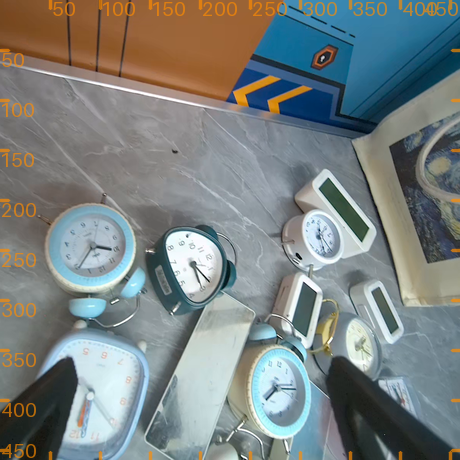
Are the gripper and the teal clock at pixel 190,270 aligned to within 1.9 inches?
No.

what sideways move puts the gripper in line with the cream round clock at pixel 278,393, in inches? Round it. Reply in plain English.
It comes to 3 inches to the right.

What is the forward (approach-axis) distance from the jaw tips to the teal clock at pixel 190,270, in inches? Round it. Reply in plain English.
7 inches ahead.

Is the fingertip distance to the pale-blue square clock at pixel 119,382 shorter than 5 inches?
No.

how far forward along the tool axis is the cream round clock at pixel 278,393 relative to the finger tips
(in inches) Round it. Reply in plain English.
I'd say 4 inches.

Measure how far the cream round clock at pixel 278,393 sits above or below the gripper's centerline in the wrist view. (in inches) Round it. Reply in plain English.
8 inches down in the tool frame.

